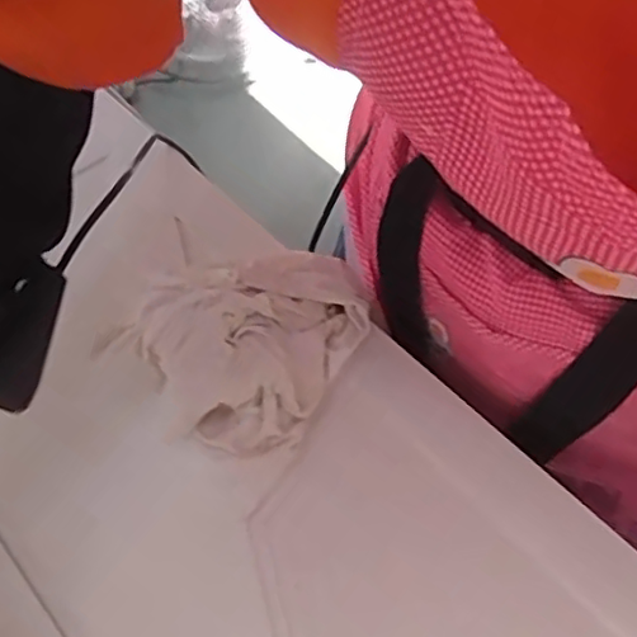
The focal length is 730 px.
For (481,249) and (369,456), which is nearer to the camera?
(481,249)

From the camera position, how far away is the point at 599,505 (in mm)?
491

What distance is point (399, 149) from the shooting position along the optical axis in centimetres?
41.9

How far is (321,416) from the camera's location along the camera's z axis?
42.9cm

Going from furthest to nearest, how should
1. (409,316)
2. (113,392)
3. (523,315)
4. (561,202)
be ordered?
(409,316) > (113,392) > (523,315) > (561,202)

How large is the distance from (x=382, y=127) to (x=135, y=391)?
0.213 metres

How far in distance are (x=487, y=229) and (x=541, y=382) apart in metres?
0.091

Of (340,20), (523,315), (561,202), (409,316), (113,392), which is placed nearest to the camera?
(561,202)

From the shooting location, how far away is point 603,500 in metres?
0.491

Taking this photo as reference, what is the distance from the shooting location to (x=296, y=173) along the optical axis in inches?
66.24

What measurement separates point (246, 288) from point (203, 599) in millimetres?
175

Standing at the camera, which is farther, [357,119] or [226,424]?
[357,119]

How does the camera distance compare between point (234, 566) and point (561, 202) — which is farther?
point (234, 566)

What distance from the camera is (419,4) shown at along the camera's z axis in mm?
200

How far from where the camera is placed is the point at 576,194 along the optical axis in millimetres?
192

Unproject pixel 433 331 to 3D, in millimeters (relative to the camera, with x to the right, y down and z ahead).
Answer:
(71, 9, 458)

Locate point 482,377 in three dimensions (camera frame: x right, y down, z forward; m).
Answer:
(0.100, 0.037, 0.450)

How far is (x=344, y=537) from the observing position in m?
0.405

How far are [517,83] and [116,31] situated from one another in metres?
0.171

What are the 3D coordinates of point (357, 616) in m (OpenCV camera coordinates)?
(0.021, 0.160, 0.383)

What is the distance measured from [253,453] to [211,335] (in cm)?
7.0

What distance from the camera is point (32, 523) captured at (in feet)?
1.226

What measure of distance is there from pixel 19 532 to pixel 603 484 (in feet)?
1.198
